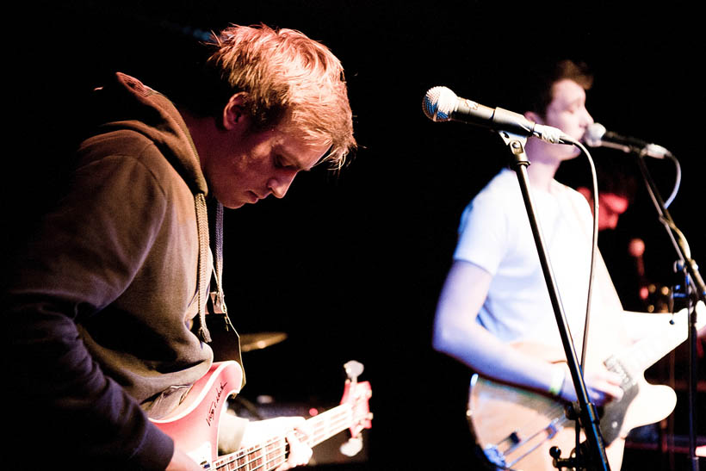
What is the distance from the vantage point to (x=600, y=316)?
2217mm

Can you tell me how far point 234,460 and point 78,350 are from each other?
82 centimetres

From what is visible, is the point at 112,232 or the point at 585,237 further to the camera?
the point at 585,237

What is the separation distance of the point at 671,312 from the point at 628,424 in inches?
20.0

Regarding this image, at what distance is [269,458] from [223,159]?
1065 millimetres

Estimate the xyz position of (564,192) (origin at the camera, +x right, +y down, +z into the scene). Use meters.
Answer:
(1.00, -0.20, 2.46)

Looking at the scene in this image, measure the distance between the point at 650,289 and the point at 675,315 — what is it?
0.56 meters

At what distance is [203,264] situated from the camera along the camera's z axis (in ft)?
4.74

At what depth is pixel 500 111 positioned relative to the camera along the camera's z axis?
4.44 feet

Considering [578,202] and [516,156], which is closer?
[516,156]

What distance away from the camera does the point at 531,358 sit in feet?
6.66

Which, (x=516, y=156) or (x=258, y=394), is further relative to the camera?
(x=258, y=394)

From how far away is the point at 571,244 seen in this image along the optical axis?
2299 millimetres

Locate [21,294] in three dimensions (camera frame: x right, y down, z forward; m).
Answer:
(-0.59, 0.10, 0.93)

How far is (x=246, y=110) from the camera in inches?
55.9

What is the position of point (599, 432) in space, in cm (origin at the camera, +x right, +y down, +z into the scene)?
(58, 46, 122)

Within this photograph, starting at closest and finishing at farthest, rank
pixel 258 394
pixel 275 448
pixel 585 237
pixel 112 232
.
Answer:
pixel 112 232 → pixel 275 448 → pixel 585 237 → pixel 258 394

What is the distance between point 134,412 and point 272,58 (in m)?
0.96

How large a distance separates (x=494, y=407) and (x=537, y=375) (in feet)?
0.69

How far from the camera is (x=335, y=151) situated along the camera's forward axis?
5.22 feet

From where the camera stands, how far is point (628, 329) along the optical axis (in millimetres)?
2238

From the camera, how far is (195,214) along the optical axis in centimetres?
132

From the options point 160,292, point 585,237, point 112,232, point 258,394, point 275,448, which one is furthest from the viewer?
point 258,394
